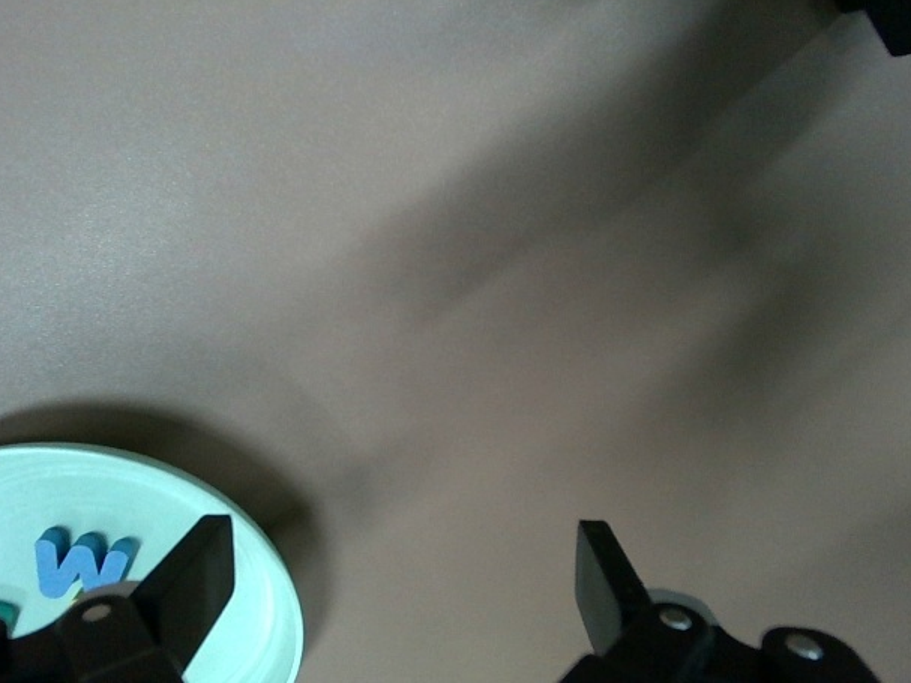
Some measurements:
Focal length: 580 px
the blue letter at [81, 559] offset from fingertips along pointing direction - 9.0 cm
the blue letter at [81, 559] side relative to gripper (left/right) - left
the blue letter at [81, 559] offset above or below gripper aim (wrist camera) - down by 4.9 cm
